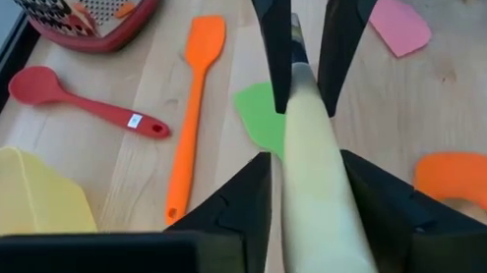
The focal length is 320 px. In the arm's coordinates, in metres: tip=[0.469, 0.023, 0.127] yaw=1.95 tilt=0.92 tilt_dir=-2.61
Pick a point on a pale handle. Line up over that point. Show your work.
Pale handle: pixel (316, 196)
Where the gripper would land: (299, 161)
Error right in the picture ≈ 0.006 m
Error up in the picture ≈ -0.020 m
Picture right, in the arm's axes = (cos(yaw), sin(yaw)) = (cos(1.95), sin(1.95)) = (-0.370, 0.929)
Picture up, in the arm's axes = (-sin(yaw), cos(yaw)) = (-0.929, -0.370)
Move = error right × picture right + error up × picture up = 0.006 × (-0.370, 0.929) + (-0.020) × (-0.929, -0.370) = (0.016, 0.013) m
New position = tip + move = (0.469, 0.023) + (0.016, 0.013) = (0.485, 0.036) m
Distance to move = √(0.016² + 0.013²) = 0.021 m
Lined up already (within 0.02 m)? 0.021 ≥ 0.02, so no
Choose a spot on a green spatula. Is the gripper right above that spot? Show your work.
Green spatula: pixel (260, 118)
Where the gripper would land: (299, 161)
Error right in the picture ≈ -0.044 m
Error up in the picture ≈ 0.091 m
Picture right, in the arm's axes = (cos(yaw), sin(yaw)) = (cos(1.95), sin(1.95)) = (-0.370, 0.929)
Picture up, in the arm's axes = (-sin(yaw), cos(yaw)) = (-0.929, -0.370)
Move = error right × picture right + error up × picture up = -0.044 × (-0.370, 0.929) + 0.091 × (-0.929, -0.370) = (-0.068, -0.075) m
New position = tip + move = (0.469, 0.023) + (-0.068, -0.075) = (0.401, -0.052) m
Distance to move = √((-0.068)² + (-0.075)²) = 0.101 m
Lined up (within 0.02 m)? 0.101 ≥ 0.02, so no
